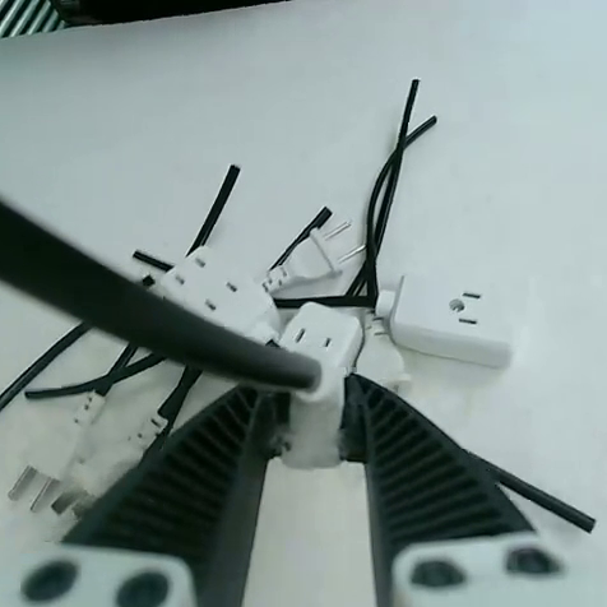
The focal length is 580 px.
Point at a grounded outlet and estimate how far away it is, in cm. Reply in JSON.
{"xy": [453, 320], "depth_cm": 23.7}
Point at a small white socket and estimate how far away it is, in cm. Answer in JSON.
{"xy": [320, 337], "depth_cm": 23.9}
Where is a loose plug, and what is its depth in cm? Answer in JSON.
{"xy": [307, 258], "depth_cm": 27.3}
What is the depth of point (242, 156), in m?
0.327
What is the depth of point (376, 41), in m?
0.356
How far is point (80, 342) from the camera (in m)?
0.284
